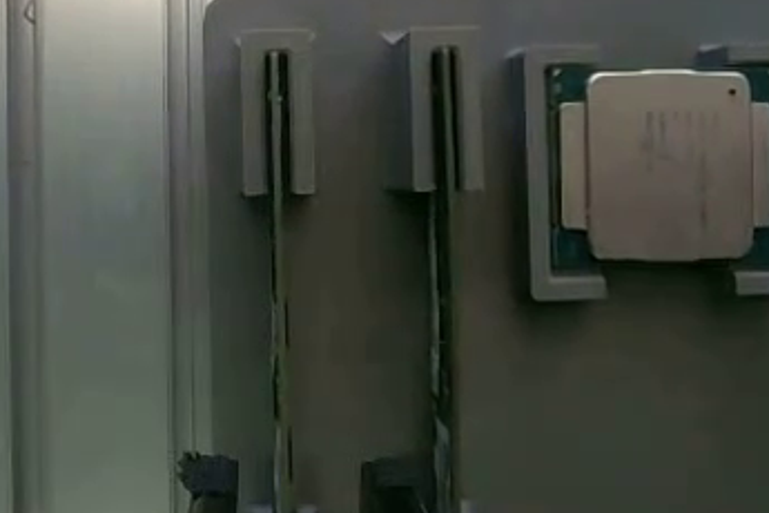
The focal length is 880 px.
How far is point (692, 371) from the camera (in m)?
0.210
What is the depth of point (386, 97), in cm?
21.1
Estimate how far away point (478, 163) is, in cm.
18.7
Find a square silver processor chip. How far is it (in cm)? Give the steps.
Location: (672, 197)
Opposite edges: (667, 71), (673, 261)
Apparent span = √((673 − 667)² + (261 − 71)²) = 190 px
True span ≈ 4.3 cm
Depth = focal length × true span / apparent span = 880 × 4.3 / 190 = 19.9 cm
